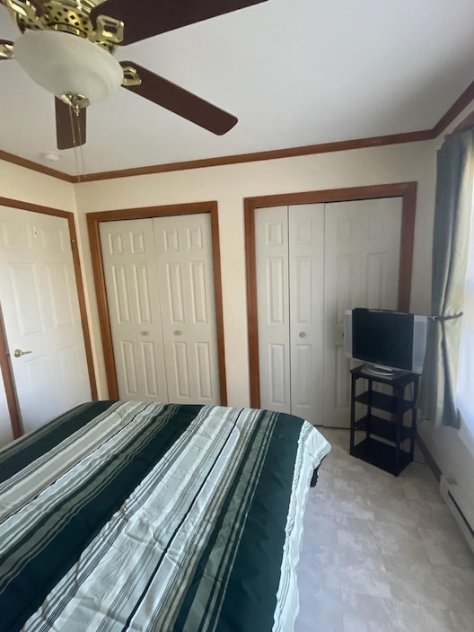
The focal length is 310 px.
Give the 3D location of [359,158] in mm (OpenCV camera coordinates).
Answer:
(913, -1164, 2348)

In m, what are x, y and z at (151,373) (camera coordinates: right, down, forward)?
(-0.86, 0.58, 3.15)

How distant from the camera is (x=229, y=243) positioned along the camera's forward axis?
2.69 metres

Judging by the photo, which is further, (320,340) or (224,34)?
(320,340)

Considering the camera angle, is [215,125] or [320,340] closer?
[215,125]

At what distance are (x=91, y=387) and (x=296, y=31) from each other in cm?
313

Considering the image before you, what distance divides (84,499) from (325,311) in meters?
2.09

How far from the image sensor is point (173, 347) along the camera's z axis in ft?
9.94

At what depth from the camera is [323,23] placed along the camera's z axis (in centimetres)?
122

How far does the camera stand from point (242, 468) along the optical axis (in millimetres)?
1316

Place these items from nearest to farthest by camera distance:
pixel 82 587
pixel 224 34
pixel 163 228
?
1. pixel 82 587
2. pixel 224 34
3. pixel 163 228

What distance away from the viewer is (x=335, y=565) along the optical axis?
1459 mm

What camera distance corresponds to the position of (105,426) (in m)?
1.68

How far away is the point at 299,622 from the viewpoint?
48.5 inches

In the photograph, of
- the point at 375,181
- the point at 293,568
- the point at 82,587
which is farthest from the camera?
the point at 375,181

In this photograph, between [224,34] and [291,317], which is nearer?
[224,34]

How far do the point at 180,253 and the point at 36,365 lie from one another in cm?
150

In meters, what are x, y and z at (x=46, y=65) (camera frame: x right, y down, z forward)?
(-0.52, -0.68, 0.90)

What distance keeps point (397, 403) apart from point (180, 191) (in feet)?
7.77

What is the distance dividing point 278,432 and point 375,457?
111 cm

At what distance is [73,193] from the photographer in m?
2.99

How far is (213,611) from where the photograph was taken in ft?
2.46

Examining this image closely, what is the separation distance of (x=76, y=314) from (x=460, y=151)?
311 cm
